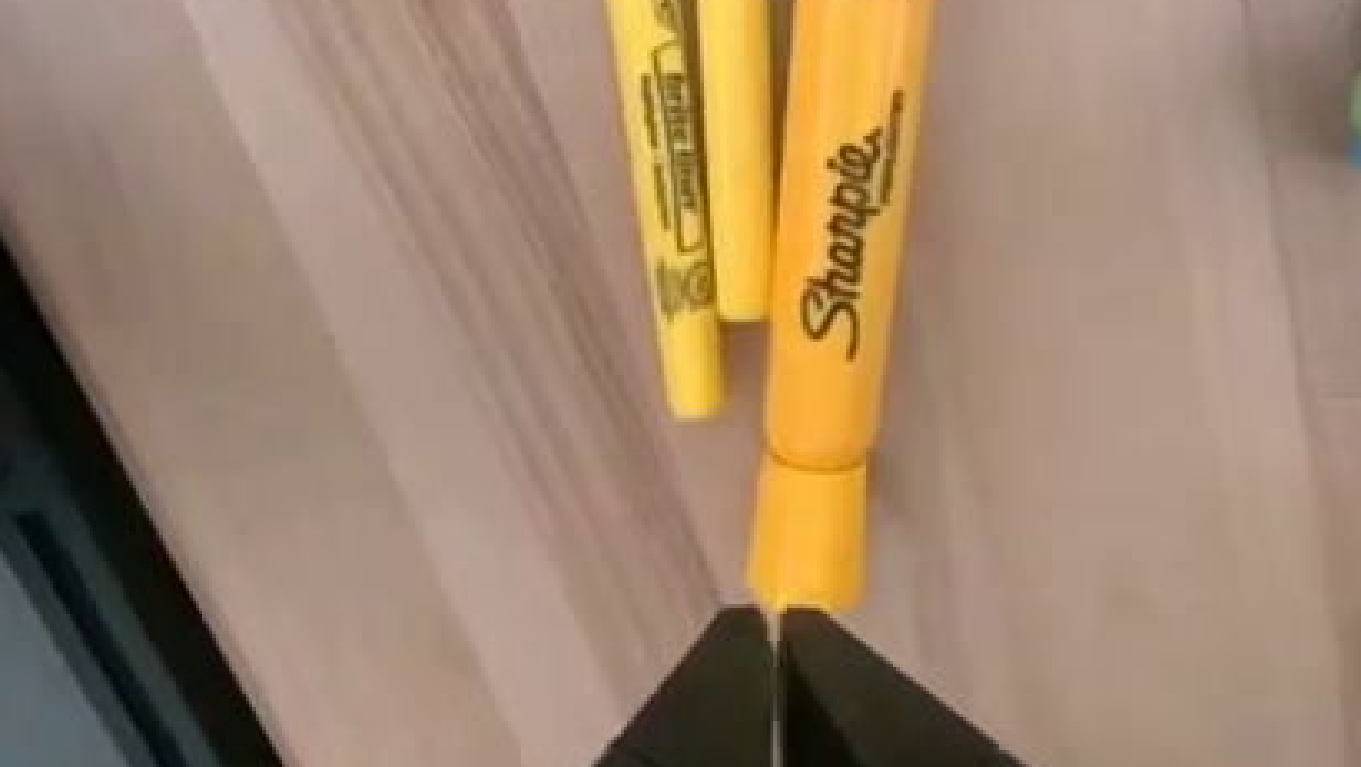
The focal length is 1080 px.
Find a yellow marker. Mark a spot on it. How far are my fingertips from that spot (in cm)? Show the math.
Where the fingertips would meet: pixel (781, 673), depth ≈ 10.9 cm
Yellow marker: pixel (808, 542), depth ≈ 16.2 cm
Ahead = object depth - fingertip depth = 16.2 - 10.9 = 5.3 cm
Right of the fingertips ≈ 0.9 cm
Down from the fingertips ≈ -1.1 cm
Straight-line distance = √(ahead² + right² + down²) = √(5.3² + 0.9² + (-1.1)²) = 5.5 cm
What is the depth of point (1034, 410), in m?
0.165
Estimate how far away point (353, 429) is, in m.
0.182
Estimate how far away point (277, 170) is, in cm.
16.7
